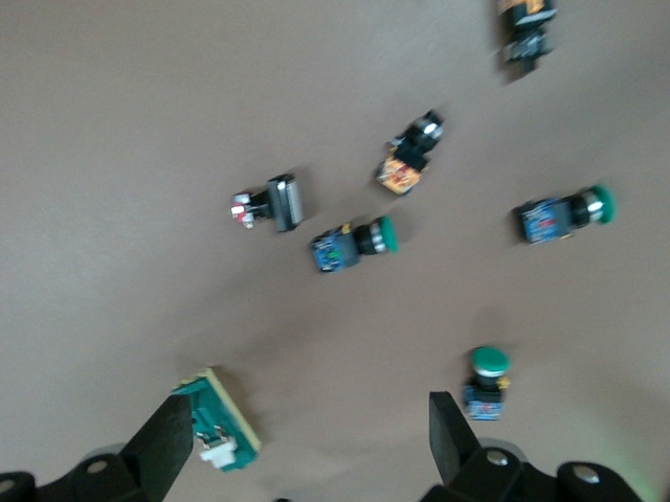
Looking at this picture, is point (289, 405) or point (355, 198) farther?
point (289, 405)

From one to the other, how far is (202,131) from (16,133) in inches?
7.14

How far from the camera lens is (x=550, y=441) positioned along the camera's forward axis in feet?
1.591

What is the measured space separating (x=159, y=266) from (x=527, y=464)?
0.396 metres

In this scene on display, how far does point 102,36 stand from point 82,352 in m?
0.333

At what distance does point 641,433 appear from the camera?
1.569 feet

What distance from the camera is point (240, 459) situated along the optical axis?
459 millimetres

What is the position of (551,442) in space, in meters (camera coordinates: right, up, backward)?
(0.258, -0.230, -0.485)

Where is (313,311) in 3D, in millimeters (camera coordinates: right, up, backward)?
(-26, -63, -436)

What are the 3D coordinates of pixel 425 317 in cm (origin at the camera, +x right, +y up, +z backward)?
(9.5, -7.0, -43.6)

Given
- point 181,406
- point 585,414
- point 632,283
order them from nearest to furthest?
point 181,406 → point 632,283 → point 585,414

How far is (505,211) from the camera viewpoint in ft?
1.309

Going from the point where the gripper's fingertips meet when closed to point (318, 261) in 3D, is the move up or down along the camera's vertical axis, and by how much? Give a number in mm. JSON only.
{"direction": "up", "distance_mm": 51}

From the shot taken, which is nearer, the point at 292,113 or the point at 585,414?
the point at 292,113

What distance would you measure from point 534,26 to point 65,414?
63.6cm

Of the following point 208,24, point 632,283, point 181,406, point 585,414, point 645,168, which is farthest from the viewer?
point 585,414

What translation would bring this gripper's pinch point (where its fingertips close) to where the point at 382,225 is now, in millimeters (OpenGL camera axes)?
(53, 85, -213)

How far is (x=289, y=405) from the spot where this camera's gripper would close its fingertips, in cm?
33.5

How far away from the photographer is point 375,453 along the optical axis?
0.495 metres

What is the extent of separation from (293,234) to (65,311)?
270mm

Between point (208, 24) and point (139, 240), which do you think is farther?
point (139, 240)

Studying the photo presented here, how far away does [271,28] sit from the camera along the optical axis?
0.354 metres

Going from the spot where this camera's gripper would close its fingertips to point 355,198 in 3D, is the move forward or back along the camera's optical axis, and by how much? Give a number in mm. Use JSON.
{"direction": "forward", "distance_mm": 233}

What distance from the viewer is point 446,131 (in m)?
0.376

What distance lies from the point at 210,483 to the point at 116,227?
344 millimetres

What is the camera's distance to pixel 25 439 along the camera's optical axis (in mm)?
497

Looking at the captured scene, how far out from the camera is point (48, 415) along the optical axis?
48.5 cm
